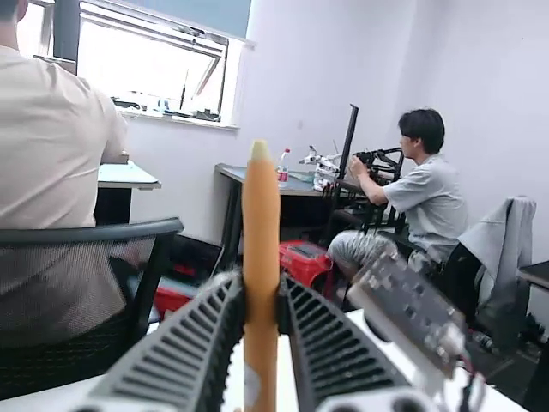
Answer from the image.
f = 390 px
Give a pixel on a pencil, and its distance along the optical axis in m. [260, 258], 0.12 m
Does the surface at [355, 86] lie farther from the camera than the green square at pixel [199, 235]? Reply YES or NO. not found
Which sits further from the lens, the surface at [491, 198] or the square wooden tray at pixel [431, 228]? not in the image
